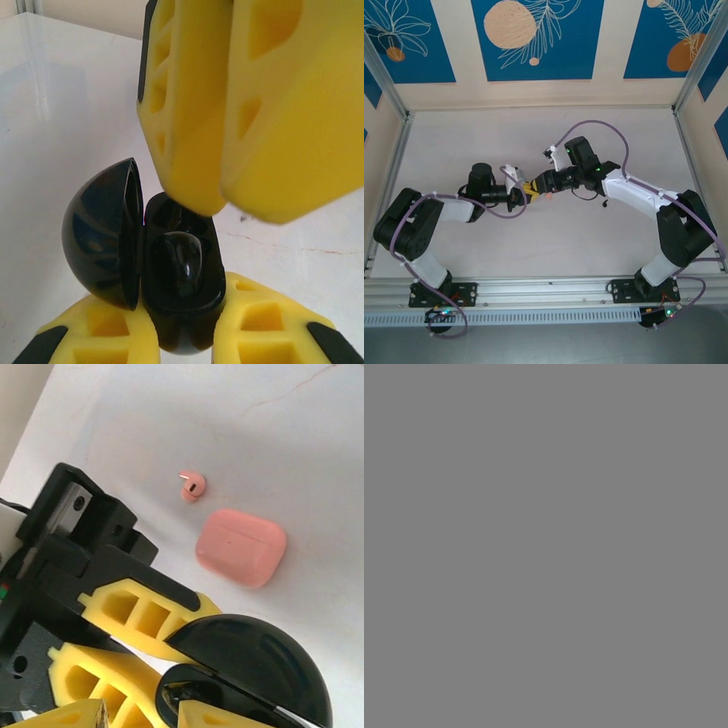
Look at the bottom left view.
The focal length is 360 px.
Of the closed case @ (x=242, y=547) and the loose earbud @ (x=193, y=485), which do my fingertips lie closer to? Format: JSON
Answer: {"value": "closed case"}
